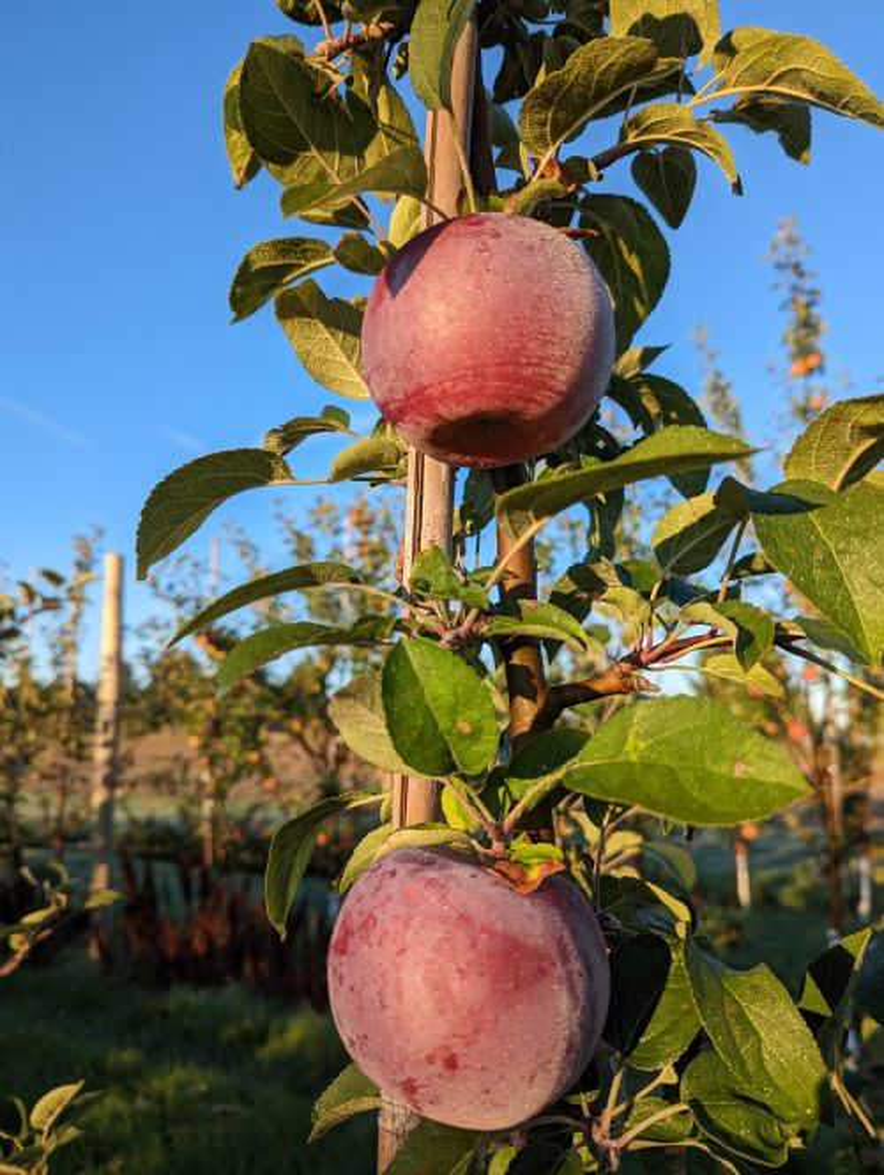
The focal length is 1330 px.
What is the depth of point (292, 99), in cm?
47.4
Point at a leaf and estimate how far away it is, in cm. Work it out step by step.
Position in the image: (616, 475)
Edge pixels: (497, 515), (741, 441)
Size in the image = sqrt((741 - 497)^2 + (515 - 441)^2) = 255 px
Real size: about 6.8 cm
Distance from the camera = focal length * real size / size in the image = 1330 * 6.8 / 255 = 35.5 cm
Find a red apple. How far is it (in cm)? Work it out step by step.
Position in the image: (467, 986)
Edge pixels: (347, 898), (580, 1071)
Size in the image = sqrt((580 - 347)^2 + (1071 - 898)^2) = 290 px
Real size: about 8.4 cm
Distance from the camera = focal length * real size / size in the image = 1330 * 8.4 / 290 = 38.5 cm
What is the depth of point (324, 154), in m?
0.49
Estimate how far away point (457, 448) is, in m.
0.44
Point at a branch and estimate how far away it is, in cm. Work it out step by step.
Position in the image: (594, 689)
Edge pixels: (540, 715), (640, 673)
Size in the image = sqrt((640 - 540)^2 + (715 - 673)^2) = 108 px
Real size: about 3.9 cm
Distance from the camera = focal length * real size / size in the image = 1330 * 3.9 / 108 = 48.0 cm
